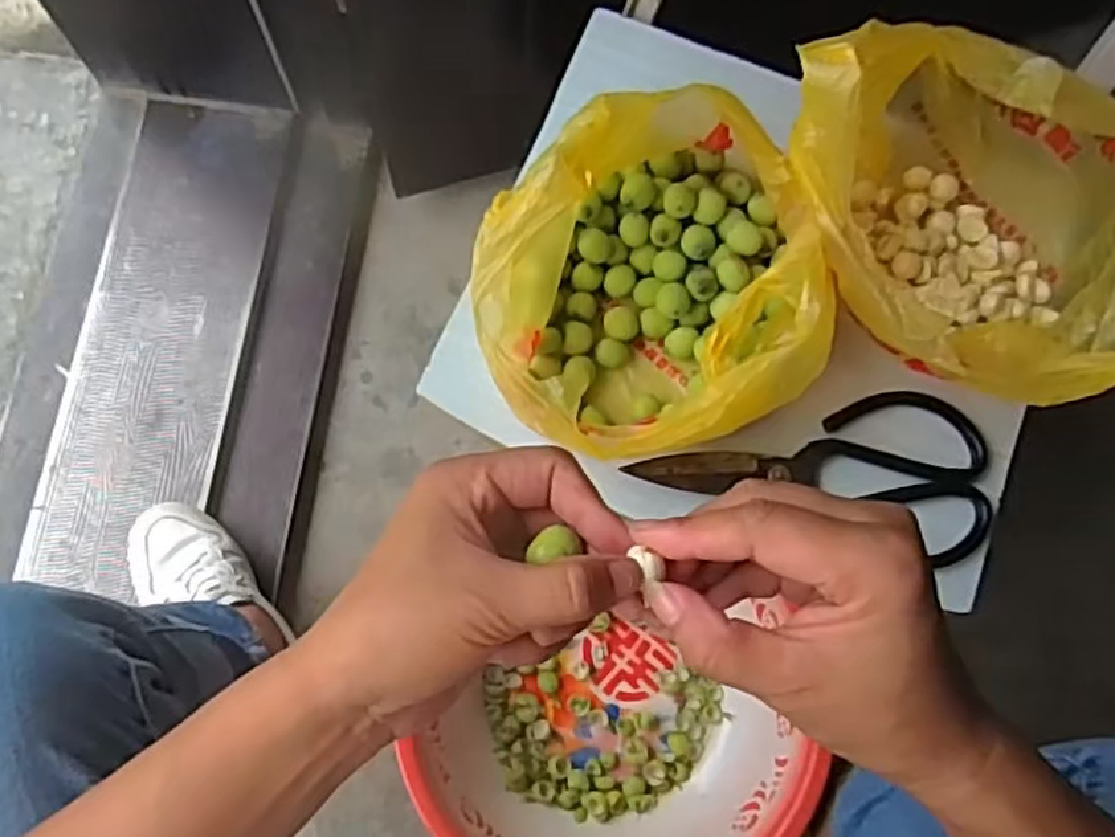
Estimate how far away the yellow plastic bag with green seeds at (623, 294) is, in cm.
46.1
